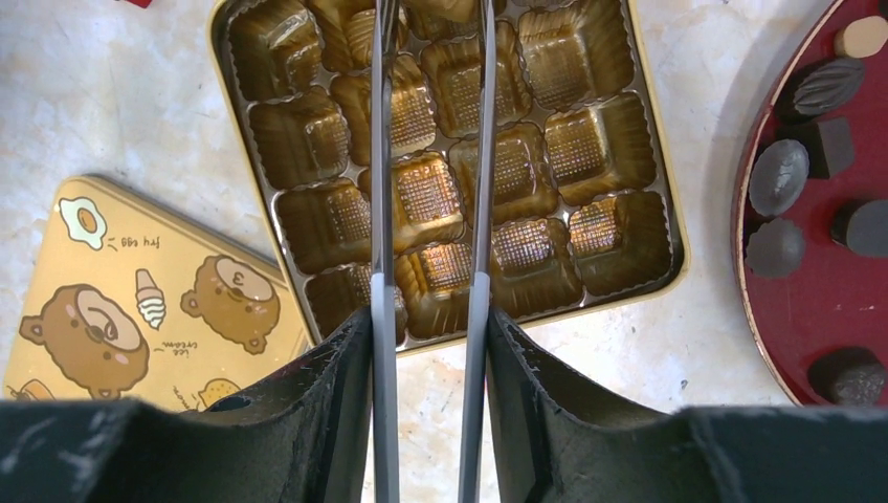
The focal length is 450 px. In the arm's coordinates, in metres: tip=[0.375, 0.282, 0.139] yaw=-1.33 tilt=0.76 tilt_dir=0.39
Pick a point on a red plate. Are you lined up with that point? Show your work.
Red plate: pixel (818, 309)
Going straight down, the gripper lands at: (459, 272)
Offset right in the picture ≈ 0.192 m
Offset up in the picture ≈ -0.018 m
Picture right, in the arm's axes = (cos(yaw), sin(yaw)) = (cos(-1.33), sin(-1.33)) = (0.238, -0.971)
Picture up, in the arm's axes = (-sin(yaw), cos(yaw)) = (0.971, 0.238)
Move = offset right × picture right + offset up × picture up = 0.192 × (0.238, -0.971) + (-0.018) × (0.971, 0.238) = (0.028, -0.191) m
Target = tip + move = (0.375, 0.282) + (0.028, -0.191) = (0.403, 0.091) m
Distance to move = √(0.028² + (-0.191)²) = 0.193 m
Lined up (within 0.02 m)? 0.193 ≥ 0.02, so no
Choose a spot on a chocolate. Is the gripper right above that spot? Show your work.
Chocolate: pixel (824, 135)
Going straight down, the gripper lands at: (459, 272)
Offset right in the picture ≈ 0.166 m
Offset up in the picture ≈ 0.069 m
Picture right, in the arm's axes = (cos(yaw), sin(yaw)) = (cos(-1.33), sin(-1.33)) = (0.238, -0.971)
Picture up, in the arm's axes = (-sin(yaw), cos(yaw)) = (0.971, 0.238)
Move = offset right × picture right + offset up × picture up = 0.166 × (0.238, -0.971) + 0.069 × (0.971, 0.238) = (0.107, -0.145) m
Target = tip + move = (0.375, 0.282) + (0.107, -0.145) = (0.482, 0.137) m
Distance to move = √(0.107² + (-0.145)²) = 0.180 m
Lined up (within 0.02 m)? 0.180 ≥ 0.02, so no
